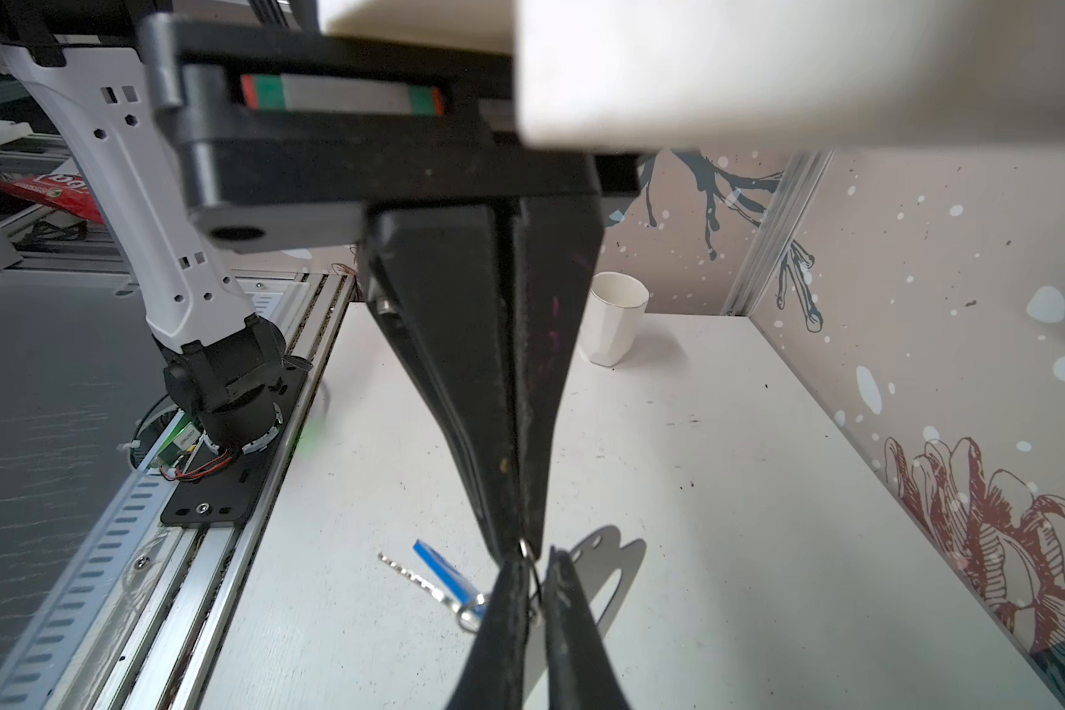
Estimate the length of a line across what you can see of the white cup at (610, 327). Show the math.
Real size: about 12.7 cm
Edges: (601, 364), (624, 274)
Apparent size = sqrt((624 - 601)^2 + (364 - 274)^2) = 93 px
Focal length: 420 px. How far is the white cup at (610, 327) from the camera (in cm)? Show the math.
Depth = focal length * real size / apparent size = 420 * 12.7 / 93 = 57.4 cm
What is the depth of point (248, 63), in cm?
6.4
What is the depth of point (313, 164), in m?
0.064
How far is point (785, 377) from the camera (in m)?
0.662
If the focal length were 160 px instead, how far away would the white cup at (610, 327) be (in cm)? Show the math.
Depth = focal length * real size / apparent size = 160 * 12.7 / 93 = 21.8 cm
